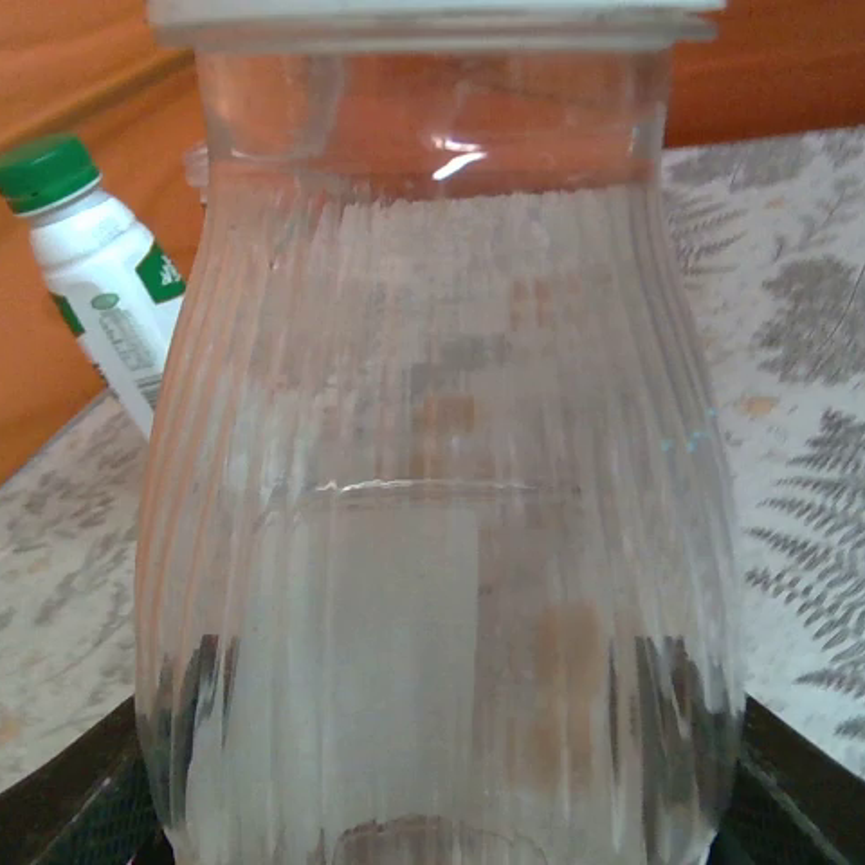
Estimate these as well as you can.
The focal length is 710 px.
Q: Let me know whether the green cap @ x=49, y=170 exceeds 2.4 cm in width. Return JSON.
A: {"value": true}
Q: Is the breadth of the white printed bottle @ x=118, y=289 smaller than 7 cm? Return JSON.
A: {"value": true}
